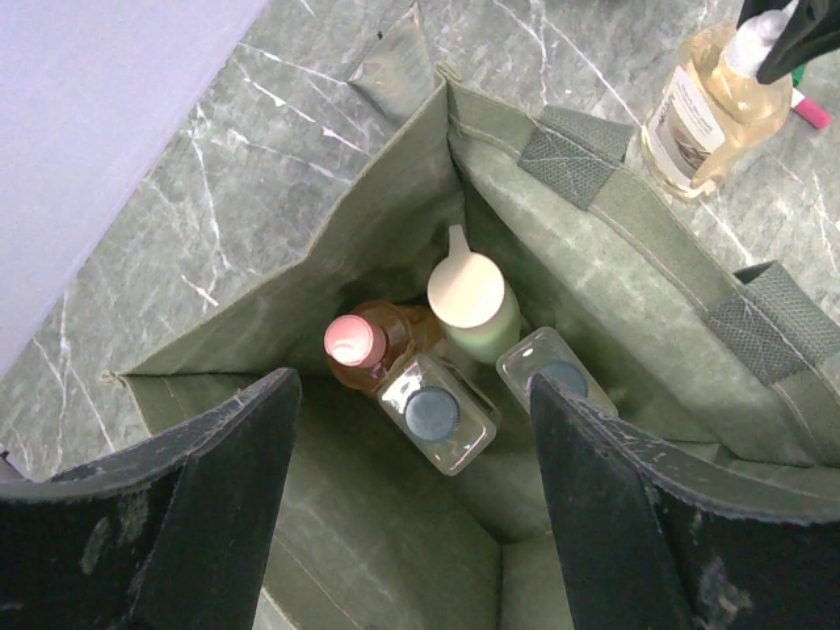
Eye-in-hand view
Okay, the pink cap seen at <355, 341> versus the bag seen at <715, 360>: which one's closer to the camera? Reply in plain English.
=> From the camera's viewpoint, the closer of the pink cap seen at <355, 341> and the bag seen at <715, 360> is the bag.
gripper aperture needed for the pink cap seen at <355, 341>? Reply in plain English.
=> The width across the pink cap seen at <355, 341> works out to 0.037 meters.
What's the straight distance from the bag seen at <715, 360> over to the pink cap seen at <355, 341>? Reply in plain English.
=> From the bag seen at <715, 360> to the pink cap seen at <355, 341> it is 0.189 meters.
